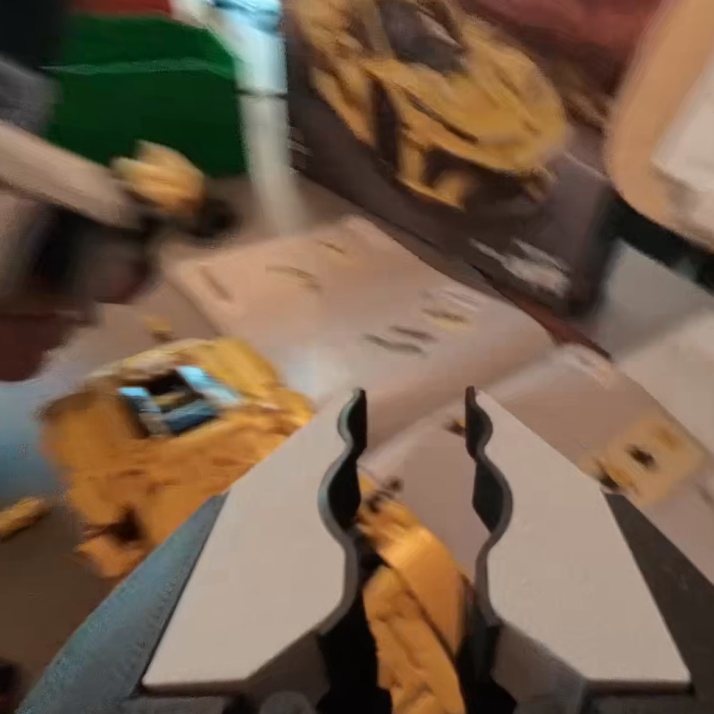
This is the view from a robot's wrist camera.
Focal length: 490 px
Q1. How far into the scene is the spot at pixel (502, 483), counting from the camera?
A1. ~9.0 cm

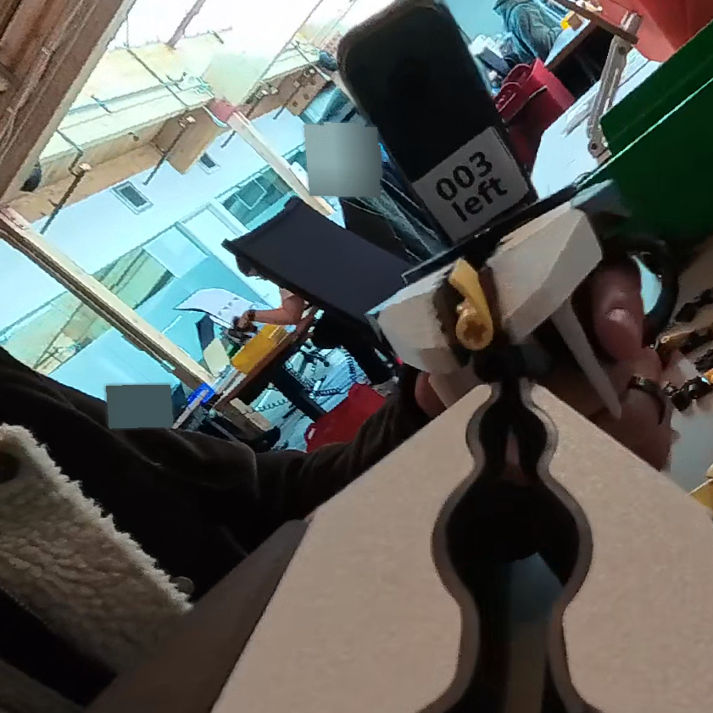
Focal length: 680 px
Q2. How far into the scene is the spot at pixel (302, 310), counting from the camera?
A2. ~398.5 cm

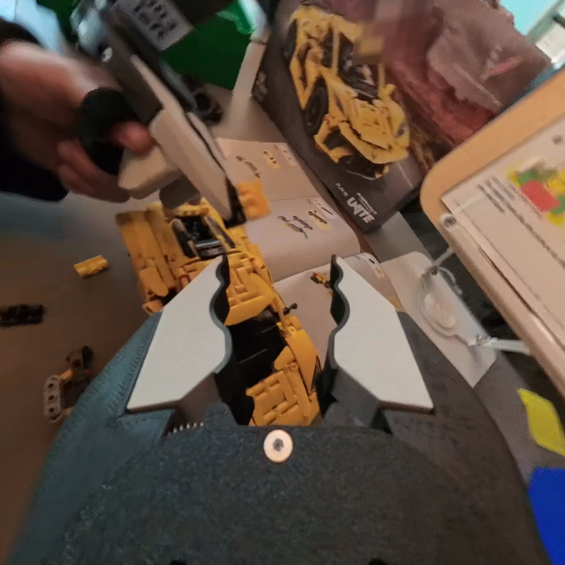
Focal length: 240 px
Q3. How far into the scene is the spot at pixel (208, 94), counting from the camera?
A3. ~38.1 cm

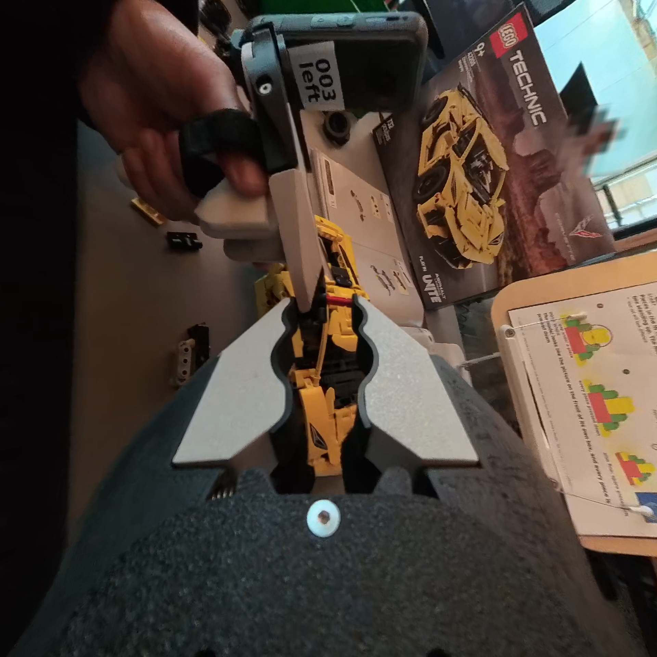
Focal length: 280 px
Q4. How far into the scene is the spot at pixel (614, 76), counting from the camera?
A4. ~302.9 cm

